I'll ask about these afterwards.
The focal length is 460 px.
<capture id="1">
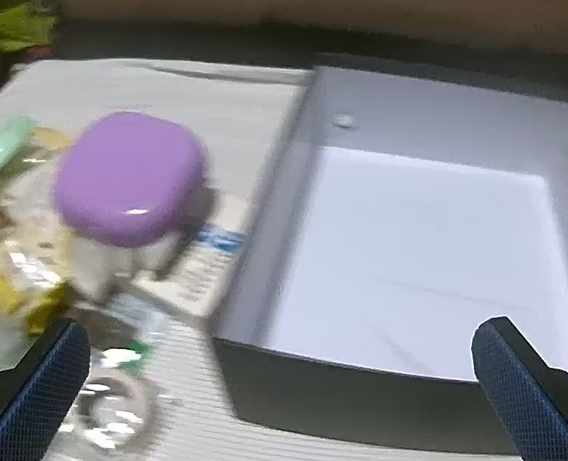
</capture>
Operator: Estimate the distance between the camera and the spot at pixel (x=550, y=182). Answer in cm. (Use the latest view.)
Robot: About 44.3 cm
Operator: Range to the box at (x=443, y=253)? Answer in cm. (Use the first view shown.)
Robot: About 39.0 cm
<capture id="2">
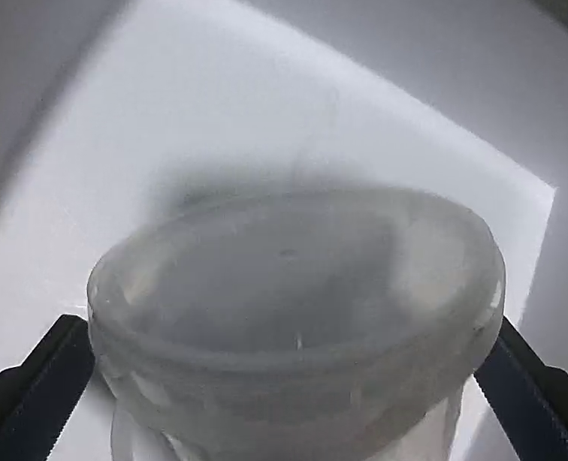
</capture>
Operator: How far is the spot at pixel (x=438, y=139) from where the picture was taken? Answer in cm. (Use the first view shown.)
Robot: About 45.8 cm
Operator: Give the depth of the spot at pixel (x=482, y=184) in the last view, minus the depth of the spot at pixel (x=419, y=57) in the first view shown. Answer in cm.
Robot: -76.2 cm
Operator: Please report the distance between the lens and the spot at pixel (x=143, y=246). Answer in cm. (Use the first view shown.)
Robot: About 33.1 cm
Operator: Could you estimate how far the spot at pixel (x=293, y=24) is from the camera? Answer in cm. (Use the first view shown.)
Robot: About 99.8 cm
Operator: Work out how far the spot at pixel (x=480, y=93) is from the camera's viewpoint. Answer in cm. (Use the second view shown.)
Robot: About 19.9 cm
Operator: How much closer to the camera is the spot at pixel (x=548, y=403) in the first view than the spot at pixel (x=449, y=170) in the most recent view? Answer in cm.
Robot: 15.4 cm
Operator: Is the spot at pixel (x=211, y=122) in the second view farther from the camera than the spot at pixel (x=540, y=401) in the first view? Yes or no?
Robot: Yes
